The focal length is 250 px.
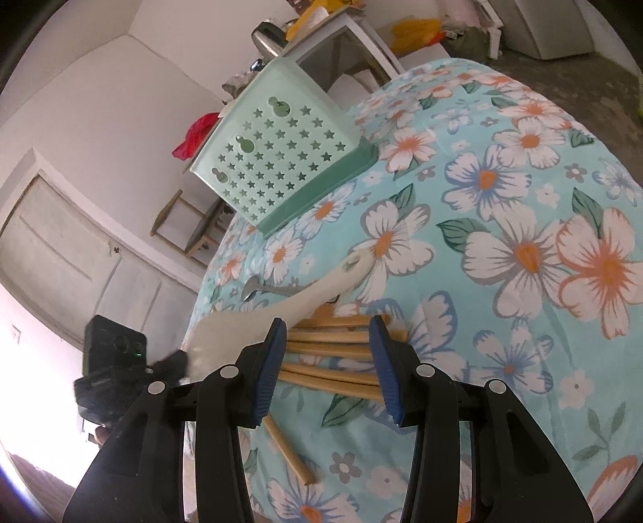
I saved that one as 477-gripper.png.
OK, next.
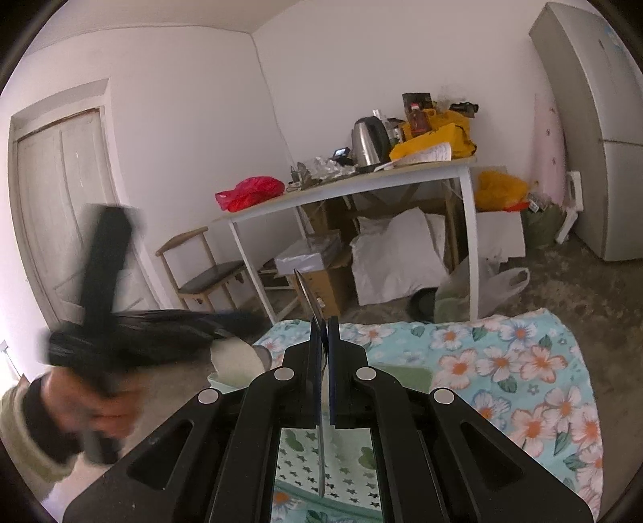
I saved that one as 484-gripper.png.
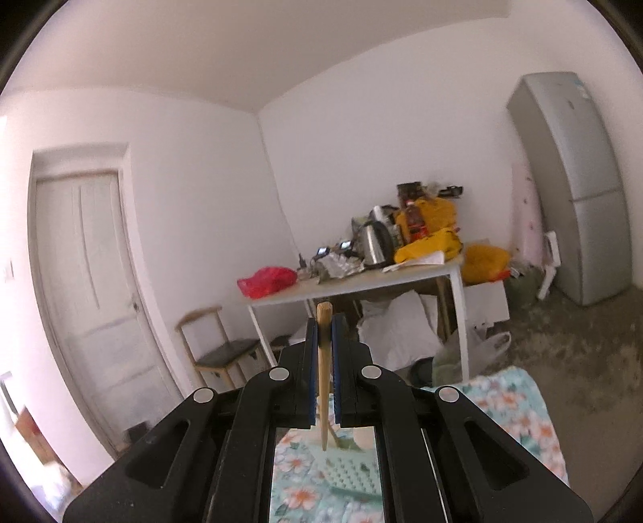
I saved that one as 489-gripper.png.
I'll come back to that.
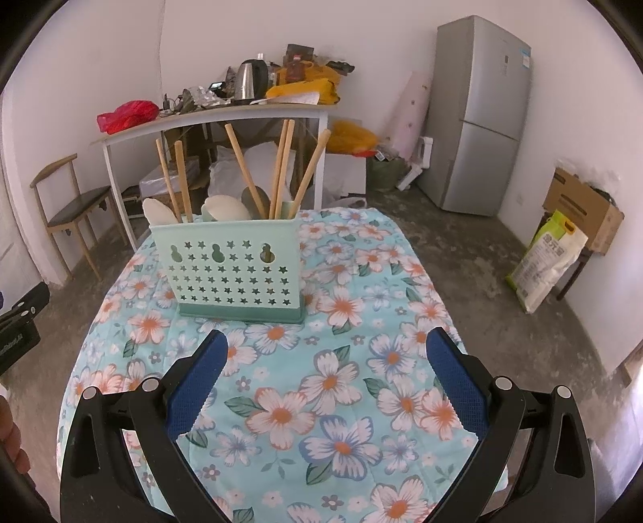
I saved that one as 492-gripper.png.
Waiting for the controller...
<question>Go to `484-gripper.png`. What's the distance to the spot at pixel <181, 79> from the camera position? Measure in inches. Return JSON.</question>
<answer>{"value_in": 50.2}</answer>
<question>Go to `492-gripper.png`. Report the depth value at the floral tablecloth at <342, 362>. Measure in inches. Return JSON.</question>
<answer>{"value_in": 10.4}</answer>
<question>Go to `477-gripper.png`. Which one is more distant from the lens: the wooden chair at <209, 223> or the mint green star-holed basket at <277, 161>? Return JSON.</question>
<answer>{"value": "wooden chair"}</answer>
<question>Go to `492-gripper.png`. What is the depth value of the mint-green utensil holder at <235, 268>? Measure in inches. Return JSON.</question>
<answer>{"value_in": 10.4}</answer>
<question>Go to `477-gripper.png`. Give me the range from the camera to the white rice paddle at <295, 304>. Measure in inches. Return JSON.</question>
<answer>{"value_in": 6.4}</answer>
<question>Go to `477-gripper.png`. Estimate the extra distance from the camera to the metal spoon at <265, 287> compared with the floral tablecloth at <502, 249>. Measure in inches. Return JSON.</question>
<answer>{"value_in": 5.2}</answer>
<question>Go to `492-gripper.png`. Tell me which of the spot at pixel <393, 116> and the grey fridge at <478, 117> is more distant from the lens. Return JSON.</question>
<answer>{"value": "spot at pixel <393, 116>"}</answer>
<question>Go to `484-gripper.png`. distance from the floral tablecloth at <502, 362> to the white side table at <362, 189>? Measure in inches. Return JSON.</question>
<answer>{"value_in": 25.3}</answer>
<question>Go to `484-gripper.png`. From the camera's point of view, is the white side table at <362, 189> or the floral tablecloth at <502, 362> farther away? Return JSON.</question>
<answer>{"value": "white side table"}</answer>
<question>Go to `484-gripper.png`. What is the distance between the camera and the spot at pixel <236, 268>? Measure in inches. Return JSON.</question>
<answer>{"value_in": 54.3}</answer>
